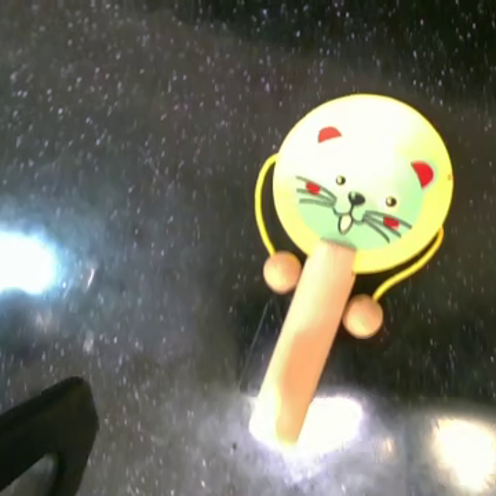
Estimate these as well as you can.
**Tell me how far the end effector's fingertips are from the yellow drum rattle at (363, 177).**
My estimate: 5.8 cm.

